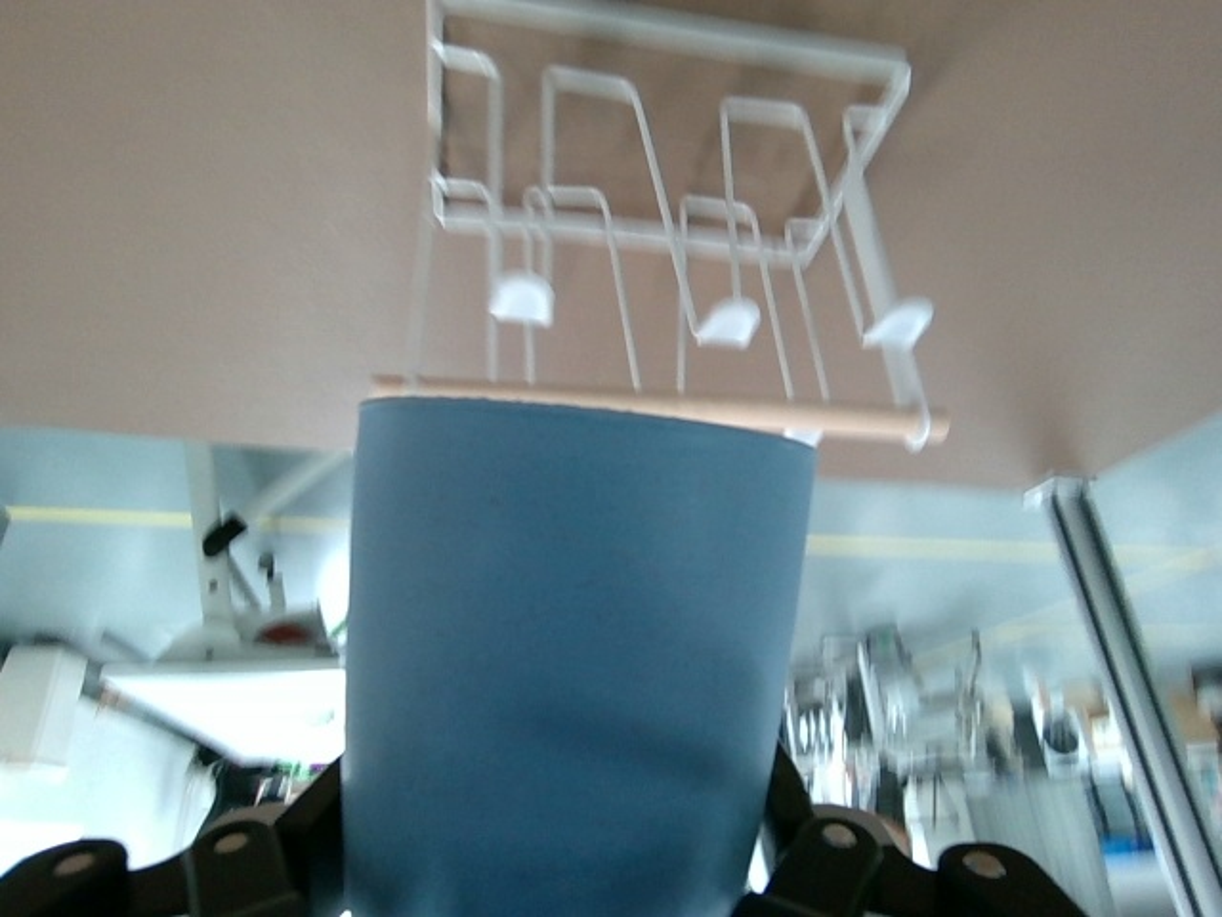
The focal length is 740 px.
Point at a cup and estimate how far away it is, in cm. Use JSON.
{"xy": [571, 648], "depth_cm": 9.3}
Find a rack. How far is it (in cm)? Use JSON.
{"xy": [669, 209], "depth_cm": 43.6}
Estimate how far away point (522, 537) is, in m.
0.09
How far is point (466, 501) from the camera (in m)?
0.09
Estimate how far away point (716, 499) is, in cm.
9.6
